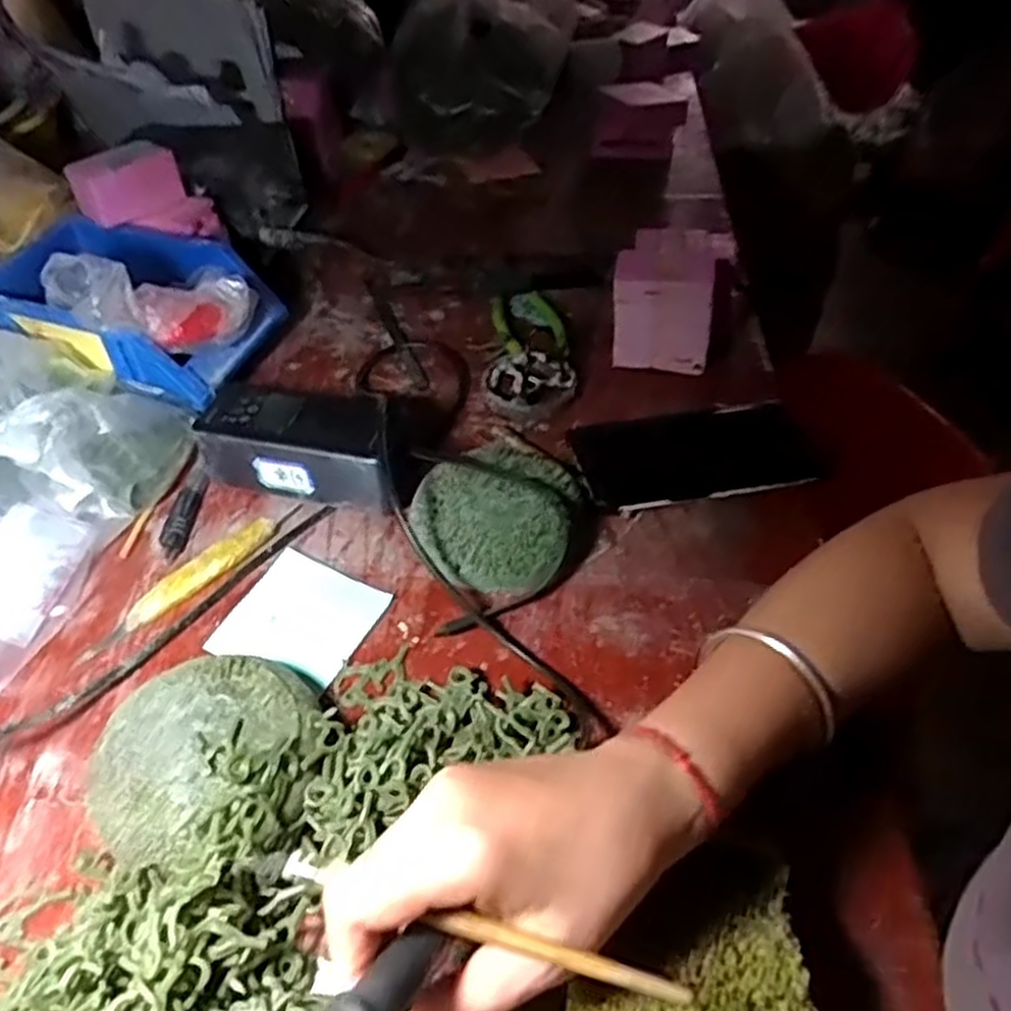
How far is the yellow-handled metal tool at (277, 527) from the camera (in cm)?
47.7
